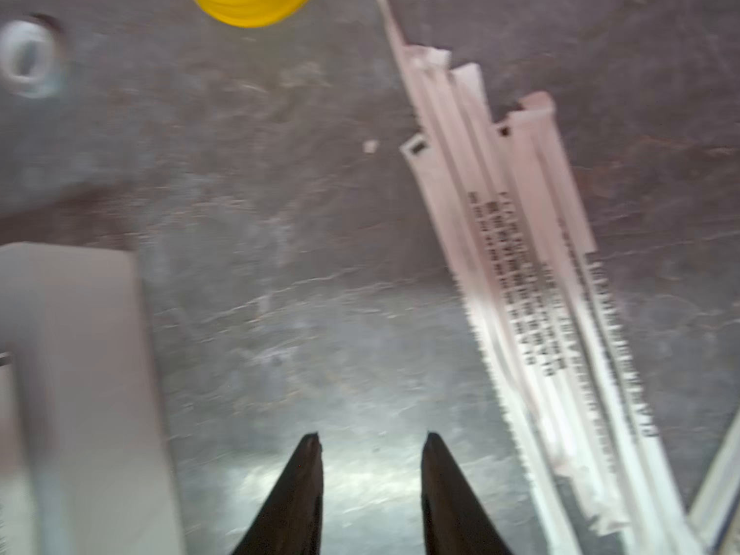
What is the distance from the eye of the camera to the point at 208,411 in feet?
0.674

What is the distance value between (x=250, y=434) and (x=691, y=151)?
283 mm

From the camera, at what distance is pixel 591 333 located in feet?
0.576

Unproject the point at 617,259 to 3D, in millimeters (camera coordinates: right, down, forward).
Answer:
(130, -9, 174)

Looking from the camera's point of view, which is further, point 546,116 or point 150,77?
point 150,77

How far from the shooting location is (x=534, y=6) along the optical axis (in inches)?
7.05

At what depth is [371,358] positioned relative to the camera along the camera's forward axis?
0.631 ft

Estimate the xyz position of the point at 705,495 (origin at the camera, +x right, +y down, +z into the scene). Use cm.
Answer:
(16.8, 10.2, 16.8)

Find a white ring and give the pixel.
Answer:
(28, 58)

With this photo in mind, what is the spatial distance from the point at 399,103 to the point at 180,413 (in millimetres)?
221

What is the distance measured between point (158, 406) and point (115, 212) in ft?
0.398

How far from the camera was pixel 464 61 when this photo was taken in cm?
18.4

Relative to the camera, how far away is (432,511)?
0.257ft

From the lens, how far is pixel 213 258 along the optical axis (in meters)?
0.206

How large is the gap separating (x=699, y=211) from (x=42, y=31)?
41.6cm

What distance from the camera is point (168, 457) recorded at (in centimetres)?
20.8

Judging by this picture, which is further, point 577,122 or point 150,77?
point 150,77
